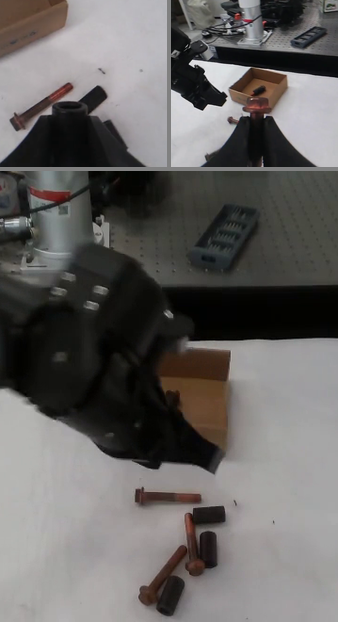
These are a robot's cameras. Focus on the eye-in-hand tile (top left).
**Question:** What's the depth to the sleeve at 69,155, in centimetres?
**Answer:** 10.7 centimetres

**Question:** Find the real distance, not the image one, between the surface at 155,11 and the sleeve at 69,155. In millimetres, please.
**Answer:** 269 millimetres

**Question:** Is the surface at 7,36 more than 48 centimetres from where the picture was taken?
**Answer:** Nope

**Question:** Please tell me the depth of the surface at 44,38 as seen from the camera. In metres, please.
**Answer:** 0.281 metres

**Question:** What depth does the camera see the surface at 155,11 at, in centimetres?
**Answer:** 31.6 centimetres

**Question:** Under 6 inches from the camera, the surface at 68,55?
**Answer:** Nope

